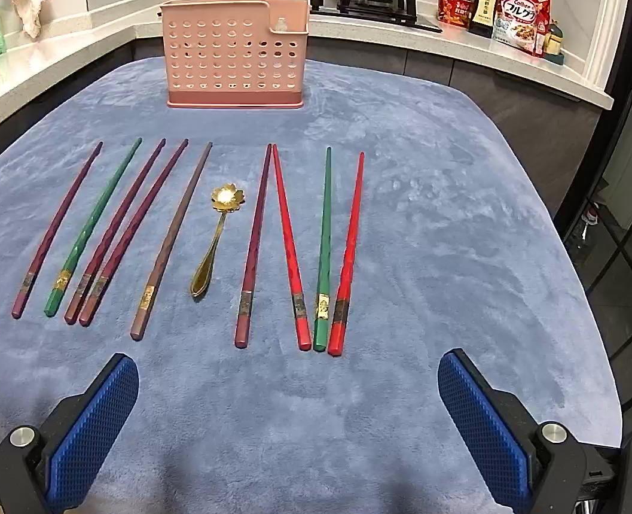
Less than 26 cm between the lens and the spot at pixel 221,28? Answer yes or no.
no
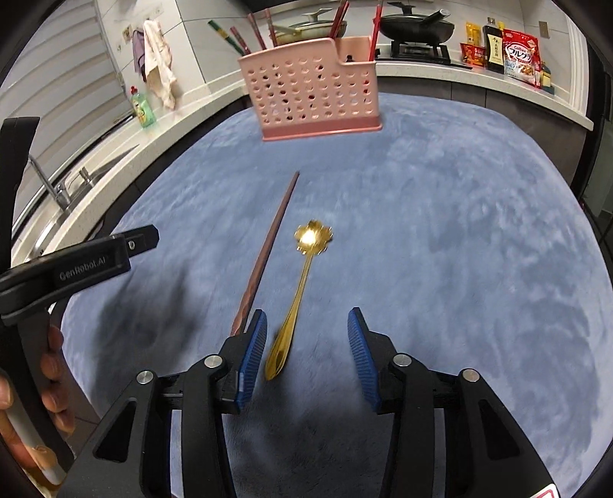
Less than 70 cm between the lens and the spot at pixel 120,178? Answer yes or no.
yes
